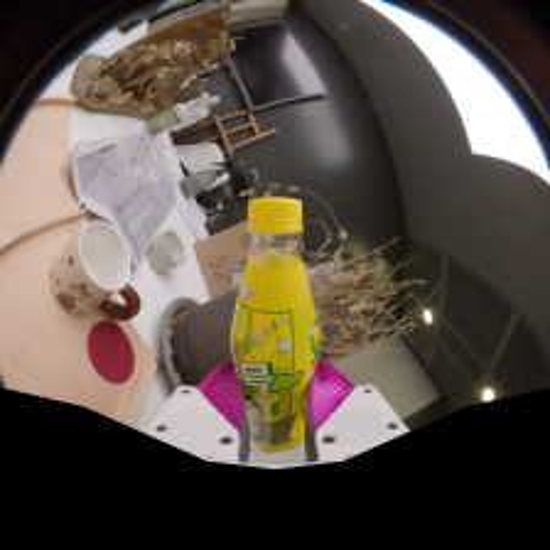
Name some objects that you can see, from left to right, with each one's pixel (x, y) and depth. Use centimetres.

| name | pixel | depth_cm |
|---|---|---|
| dark red coaster | [111, 354] | 21.6 |
| paper sheet | [121, 180] | 33.2 |
| glass cup | [165, 251] | 39.1 |
| clear plastic bottle | [180, 116] | 47.1 |
| small wooden easel | [214, 121] | 180.0 |
| cardboard box | [219, 256] | 66.7 |

